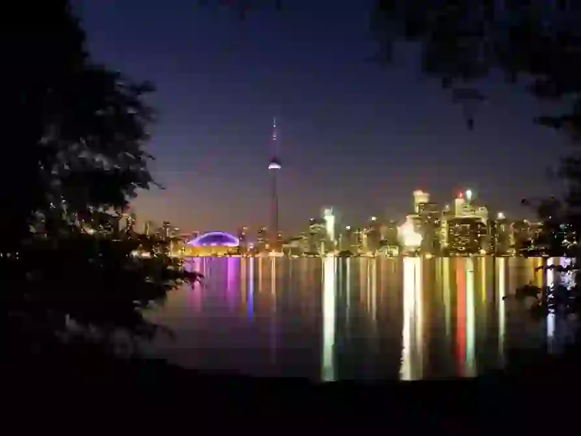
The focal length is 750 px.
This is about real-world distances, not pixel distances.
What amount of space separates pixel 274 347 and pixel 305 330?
5.59 m

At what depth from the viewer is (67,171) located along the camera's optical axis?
32.7ft

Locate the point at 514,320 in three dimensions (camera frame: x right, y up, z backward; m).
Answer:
(9.37, -4.27, -31.26)

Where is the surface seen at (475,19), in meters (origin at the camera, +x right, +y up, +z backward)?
(1.64, 1.75, -6.63)

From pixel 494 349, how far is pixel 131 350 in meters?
16.7

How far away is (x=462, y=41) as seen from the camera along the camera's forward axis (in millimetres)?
6749

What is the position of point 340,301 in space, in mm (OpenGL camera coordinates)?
(3273, -5442, -49235)

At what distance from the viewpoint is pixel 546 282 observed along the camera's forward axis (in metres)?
8.04

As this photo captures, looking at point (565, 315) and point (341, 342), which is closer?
point (565, 315)

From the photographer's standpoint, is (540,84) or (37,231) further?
(37,231)

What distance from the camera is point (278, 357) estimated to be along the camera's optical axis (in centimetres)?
2287

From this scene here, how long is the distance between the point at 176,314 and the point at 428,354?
54.2ft

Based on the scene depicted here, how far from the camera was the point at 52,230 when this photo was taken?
381 inches

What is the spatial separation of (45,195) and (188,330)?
20.9 m

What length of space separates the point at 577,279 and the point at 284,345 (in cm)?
1913

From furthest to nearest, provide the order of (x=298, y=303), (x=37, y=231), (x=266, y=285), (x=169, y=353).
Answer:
(x=266, y=285), (x=298, y=303), (x=169, y=353), (x=37, y=231)

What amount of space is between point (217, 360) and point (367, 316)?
1690cm

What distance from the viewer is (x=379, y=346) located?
2593 cm

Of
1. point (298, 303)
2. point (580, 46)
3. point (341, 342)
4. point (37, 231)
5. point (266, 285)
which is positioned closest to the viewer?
point (580, 46)

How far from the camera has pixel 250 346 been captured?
25.3 metres

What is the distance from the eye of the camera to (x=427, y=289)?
64917 mm

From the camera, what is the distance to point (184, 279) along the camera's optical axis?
10378mm
